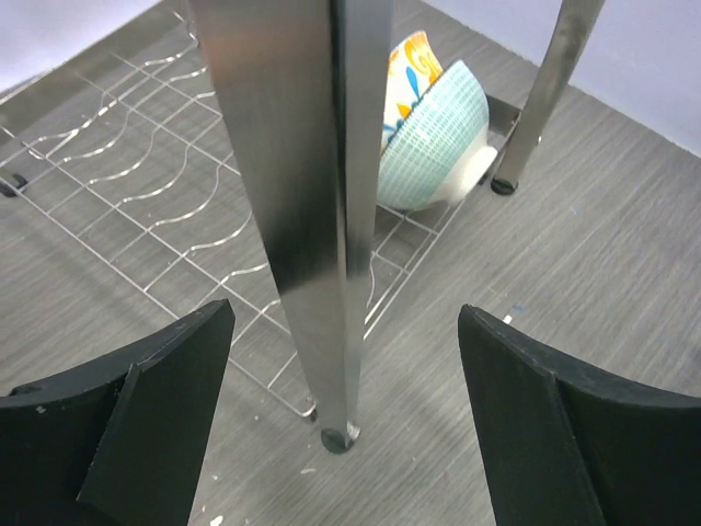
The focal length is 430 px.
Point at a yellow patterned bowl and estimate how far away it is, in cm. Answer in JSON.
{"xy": [414, 70], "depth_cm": 26.5}
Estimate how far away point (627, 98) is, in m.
0.49
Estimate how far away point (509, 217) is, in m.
0.38
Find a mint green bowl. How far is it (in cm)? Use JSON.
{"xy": [451, 114], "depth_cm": 25.8}
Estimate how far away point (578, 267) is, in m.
0.35
